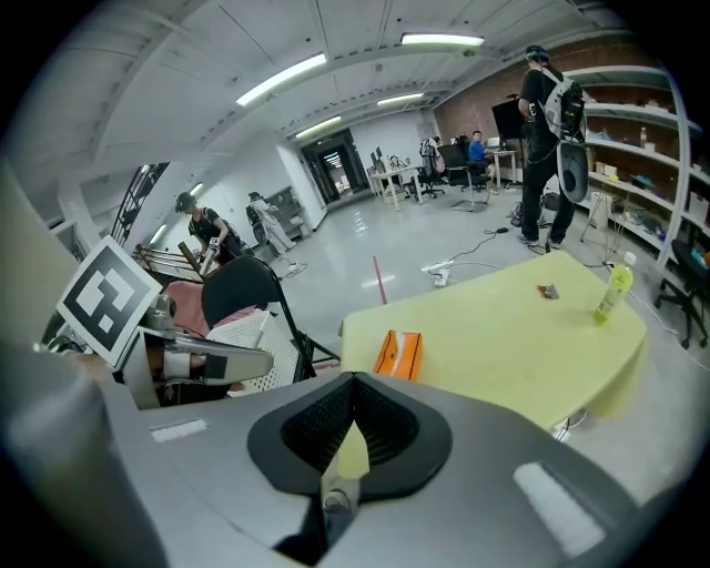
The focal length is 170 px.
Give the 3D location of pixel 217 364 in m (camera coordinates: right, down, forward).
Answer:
(-0.103, 0.056, 0.098)

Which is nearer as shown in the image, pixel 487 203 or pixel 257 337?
pixel 257 337

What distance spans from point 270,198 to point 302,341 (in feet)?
13.713

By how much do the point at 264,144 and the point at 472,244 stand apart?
4520 millimetres

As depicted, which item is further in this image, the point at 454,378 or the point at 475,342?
the point at 475,342

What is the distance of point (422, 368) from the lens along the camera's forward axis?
379 mm

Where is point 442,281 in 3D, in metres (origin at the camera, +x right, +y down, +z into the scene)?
(0.629, -0.059, 1.145)

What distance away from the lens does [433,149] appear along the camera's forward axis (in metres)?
2.500

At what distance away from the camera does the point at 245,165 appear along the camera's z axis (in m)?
3.009

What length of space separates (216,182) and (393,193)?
4317 mm

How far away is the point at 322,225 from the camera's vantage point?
172.86 inches

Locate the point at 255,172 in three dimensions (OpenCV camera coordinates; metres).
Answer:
(-2.353, -2.749, 3.131)

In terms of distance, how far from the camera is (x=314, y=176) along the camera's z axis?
475.6 centimetres

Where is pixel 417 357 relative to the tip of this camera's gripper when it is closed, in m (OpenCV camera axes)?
(0.148, 0.104, 0.249)

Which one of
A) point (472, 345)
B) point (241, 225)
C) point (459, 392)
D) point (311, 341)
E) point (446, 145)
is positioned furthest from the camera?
point (241, 225)

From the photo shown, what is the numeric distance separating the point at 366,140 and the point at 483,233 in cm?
474.2

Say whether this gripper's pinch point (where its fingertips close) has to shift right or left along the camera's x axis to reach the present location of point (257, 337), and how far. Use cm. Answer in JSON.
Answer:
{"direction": "left", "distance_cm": 25.2}

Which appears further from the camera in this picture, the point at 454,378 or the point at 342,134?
the point at 342,134

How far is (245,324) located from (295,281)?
5.635 feet

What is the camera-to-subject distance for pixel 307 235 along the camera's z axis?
12.959 ft

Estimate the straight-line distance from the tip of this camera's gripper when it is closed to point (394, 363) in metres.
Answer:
0.276

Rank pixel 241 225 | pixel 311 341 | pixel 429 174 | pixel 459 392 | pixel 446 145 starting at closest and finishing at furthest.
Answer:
1. pixel 459 392
2. pixel 311 341
3. pixel 446 145
4. pixel 429 174
5. pixel 241 225

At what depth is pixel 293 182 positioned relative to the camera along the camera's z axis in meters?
3.426

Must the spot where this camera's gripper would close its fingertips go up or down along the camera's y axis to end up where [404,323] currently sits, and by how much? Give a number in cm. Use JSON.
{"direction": "down", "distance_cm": 5.3}

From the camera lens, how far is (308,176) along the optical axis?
4584 mm

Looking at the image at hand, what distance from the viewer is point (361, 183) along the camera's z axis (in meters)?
4.936

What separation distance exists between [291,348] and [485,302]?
0.656 m
